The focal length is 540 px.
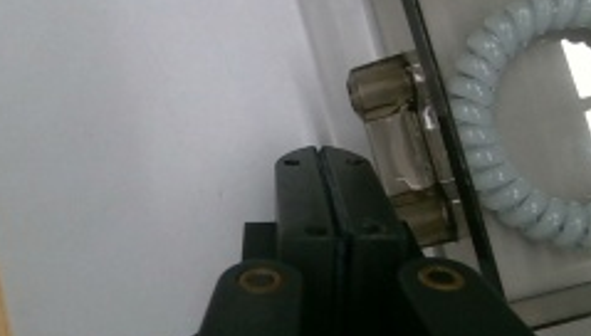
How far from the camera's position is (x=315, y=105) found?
117mm

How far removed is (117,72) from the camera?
11.8cm

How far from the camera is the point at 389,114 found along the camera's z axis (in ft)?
0.338

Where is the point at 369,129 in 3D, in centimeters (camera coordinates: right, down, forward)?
(1.6, -0.8, 11.4)

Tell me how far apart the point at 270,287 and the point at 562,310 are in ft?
0.255

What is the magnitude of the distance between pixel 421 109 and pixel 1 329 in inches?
4.60

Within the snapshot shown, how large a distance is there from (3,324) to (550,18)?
0.489 ft

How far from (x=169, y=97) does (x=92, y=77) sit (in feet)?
0.059

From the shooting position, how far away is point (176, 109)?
0.117 meters

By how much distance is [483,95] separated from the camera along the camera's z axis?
0.374ft

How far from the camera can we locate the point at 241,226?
0.116 metres

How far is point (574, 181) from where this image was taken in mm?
115

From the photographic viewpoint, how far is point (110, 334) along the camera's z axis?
11.6 centimetres

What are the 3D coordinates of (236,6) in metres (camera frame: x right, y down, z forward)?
(-0.013, -0.036, 0.118)
